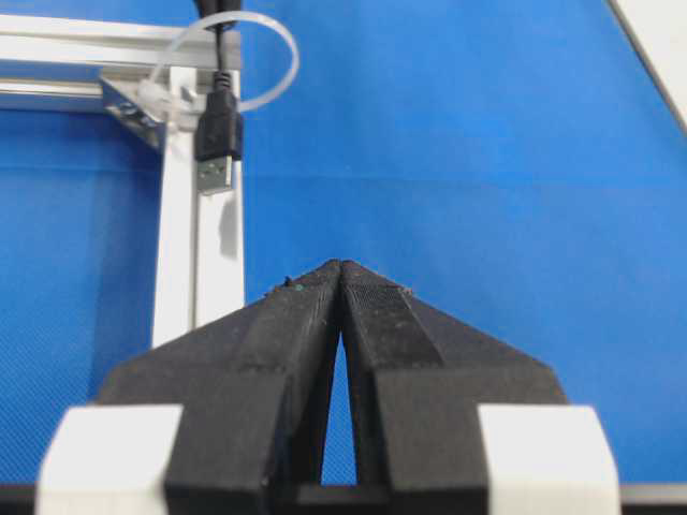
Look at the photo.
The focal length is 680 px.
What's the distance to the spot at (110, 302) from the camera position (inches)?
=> 9.9 in or so.
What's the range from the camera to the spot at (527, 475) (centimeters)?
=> Close to 6.2 cm.
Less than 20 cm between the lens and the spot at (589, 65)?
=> no
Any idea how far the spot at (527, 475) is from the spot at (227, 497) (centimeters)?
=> About 2.7 cm.
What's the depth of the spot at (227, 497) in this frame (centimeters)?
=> Close to 6.1 cm.
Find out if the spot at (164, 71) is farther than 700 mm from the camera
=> no
